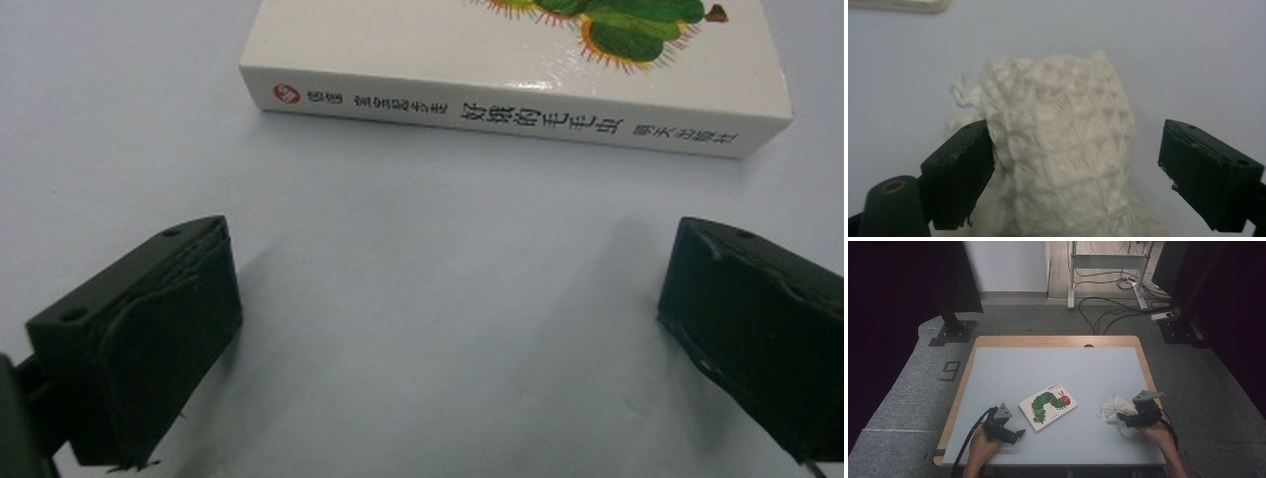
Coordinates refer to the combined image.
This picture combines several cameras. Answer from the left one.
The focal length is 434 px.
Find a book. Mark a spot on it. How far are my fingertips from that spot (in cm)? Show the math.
Where the fingertips would meet: at (460, 246), depth ≈ 11.2 cm
Book: at (518, 74), depth ≈ 10.1 cm
Ahead = object depth - fingertip depth = 10.1 - 11.2 = -1.1 cm
Right of the fingertips ≈ 1.3 cm
Down from the fingertips ≈ -4.1 cm
Distance = √(ahead² + right² + down²) = √((-1.1)² + 1.3² + (-4.1)²) = 4.4 cm
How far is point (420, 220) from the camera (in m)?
0.104
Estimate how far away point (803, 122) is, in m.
0.118
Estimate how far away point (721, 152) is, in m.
0.110
